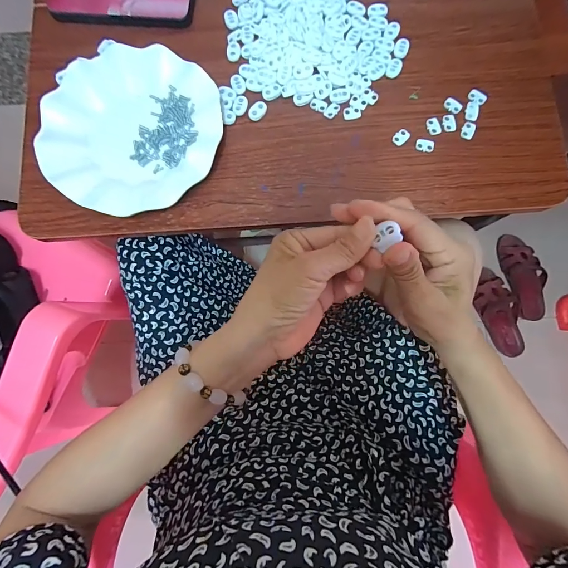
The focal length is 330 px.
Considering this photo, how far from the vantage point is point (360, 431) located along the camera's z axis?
1.233ft

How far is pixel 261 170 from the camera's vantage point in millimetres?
356

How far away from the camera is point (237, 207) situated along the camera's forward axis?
1.154ft

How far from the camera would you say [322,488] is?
0.312 meters

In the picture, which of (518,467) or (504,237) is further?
(504,237)

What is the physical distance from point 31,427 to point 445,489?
481 millimetres

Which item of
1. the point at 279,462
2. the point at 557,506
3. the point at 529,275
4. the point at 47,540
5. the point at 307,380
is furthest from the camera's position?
the point at 529,275

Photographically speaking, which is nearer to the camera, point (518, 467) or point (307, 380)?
point (518, 467)

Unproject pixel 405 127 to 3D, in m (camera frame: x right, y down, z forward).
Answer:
(0.132, -0.170, 0.359)

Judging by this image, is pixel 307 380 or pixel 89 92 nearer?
pixel 89 92

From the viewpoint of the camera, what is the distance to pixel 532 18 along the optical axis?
0.374 meters

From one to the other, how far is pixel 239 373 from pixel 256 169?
0.743 ft

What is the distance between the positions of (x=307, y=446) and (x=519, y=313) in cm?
74.6

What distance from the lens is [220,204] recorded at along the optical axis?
1.144 ft

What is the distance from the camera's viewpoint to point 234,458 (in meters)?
0.371

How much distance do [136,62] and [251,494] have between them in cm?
46.3

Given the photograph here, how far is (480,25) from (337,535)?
52.0cm

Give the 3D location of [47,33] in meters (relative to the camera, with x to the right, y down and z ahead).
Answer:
(-0.281, -0.297, 0.378)

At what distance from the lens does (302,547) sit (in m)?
0.212

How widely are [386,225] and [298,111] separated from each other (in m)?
0.208

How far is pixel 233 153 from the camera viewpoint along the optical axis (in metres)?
0.358

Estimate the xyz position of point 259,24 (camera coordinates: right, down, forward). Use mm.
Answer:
(-29, -295, 369)

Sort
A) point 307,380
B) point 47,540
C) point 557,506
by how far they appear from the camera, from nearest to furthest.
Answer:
point 47,540 < point 557,506 < point 307,380
